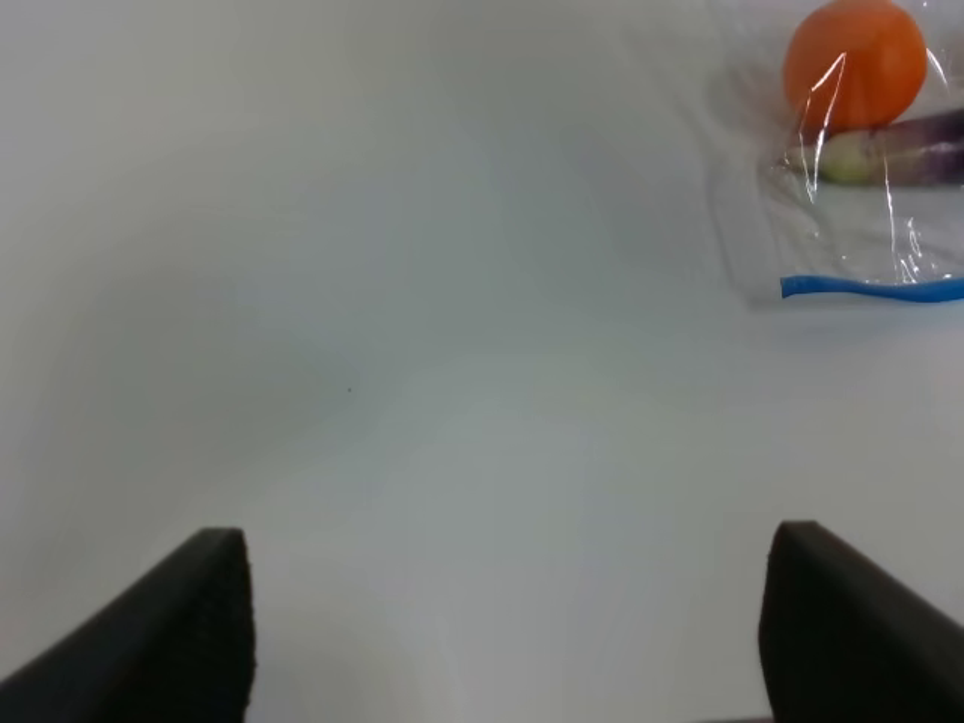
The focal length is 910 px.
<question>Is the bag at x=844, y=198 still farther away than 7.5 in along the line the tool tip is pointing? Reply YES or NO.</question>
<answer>YES.</answer>
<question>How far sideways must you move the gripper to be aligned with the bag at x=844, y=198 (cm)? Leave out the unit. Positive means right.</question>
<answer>18.2</answer>
